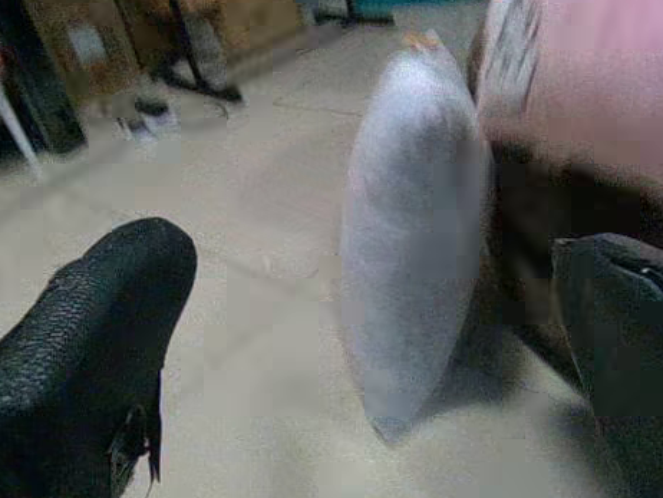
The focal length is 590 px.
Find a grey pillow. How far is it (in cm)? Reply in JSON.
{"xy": [412, 238], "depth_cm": 54.6}
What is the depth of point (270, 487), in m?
0.64
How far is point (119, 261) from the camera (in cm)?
7.8
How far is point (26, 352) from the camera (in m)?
0.06
